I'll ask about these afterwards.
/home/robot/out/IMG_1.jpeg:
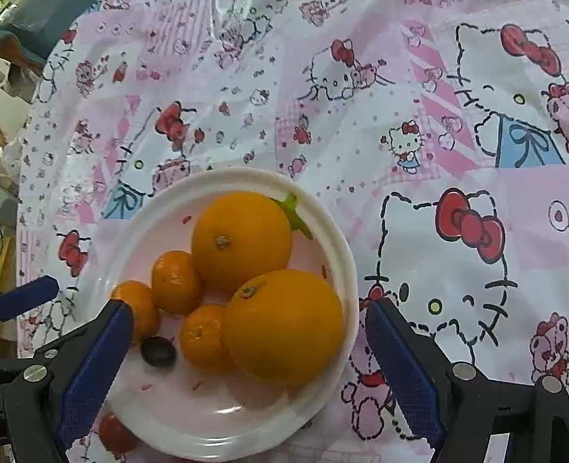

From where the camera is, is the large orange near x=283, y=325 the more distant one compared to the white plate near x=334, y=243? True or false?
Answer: false
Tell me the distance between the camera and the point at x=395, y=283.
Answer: It's roughly 17.6 cm from the lens.
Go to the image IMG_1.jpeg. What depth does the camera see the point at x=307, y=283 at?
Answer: It's roughly 16.2 cm from the lens.
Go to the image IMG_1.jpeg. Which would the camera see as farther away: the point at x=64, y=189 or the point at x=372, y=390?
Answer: The point at x=64, y=189, it's more distant.
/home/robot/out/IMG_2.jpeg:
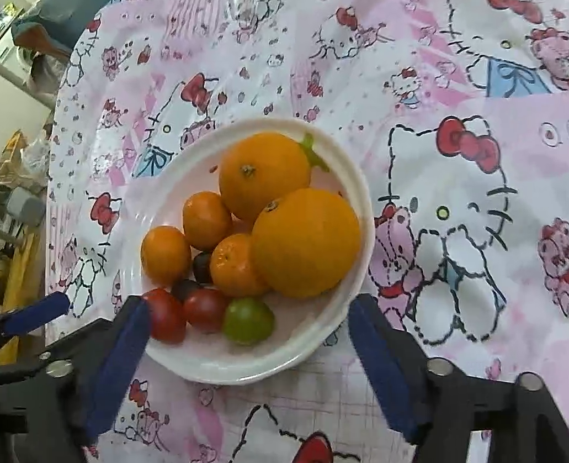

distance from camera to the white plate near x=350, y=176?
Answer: It's 20.9 cm away.
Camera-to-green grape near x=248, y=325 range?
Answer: The camera is 19.9 cm from the green grape near x=248, y=325.
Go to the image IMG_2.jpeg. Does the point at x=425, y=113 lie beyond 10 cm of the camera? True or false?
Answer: true
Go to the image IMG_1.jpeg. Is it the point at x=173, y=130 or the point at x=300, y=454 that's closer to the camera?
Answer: Pretty sure it's the point at x=300, y=454.
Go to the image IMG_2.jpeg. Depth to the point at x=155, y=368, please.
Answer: 23.9 cm.
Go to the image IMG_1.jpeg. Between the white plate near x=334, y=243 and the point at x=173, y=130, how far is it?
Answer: roughly 19.7 cm
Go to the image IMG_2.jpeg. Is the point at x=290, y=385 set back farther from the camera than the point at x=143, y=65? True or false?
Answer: false
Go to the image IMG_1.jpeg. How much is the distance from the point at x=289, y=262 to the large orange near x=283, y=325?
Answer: I'd say 6.7 cm.
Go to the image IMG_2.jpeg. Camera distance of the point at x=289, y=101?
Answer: The depth is 26.0 cm.
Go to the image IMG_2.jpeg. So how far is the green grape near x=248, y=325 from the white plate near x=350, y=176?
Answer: Roughly 11.1 cm in a straight line.
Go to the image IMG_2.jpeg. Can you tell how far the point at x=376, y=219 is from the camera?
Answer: The point at x=376, y=219 sits about 20.1 cm away.
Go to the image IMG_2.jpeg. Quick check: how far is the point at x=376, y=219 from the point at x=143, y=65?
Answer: Best guess: 37.6 cm.
